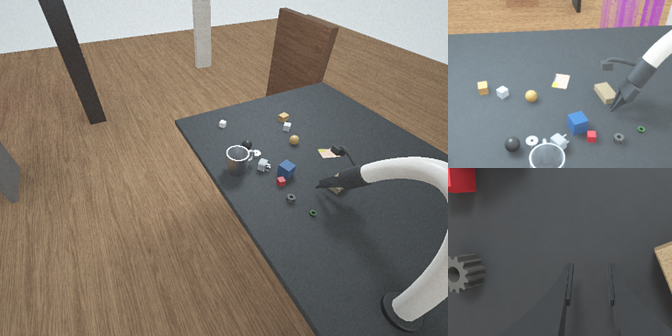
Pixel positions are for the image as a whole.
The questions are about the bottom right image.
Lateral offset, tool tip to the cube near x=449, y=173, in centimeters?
left by 10.3
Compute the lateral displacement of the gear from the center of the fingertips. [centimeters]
left by 9.9
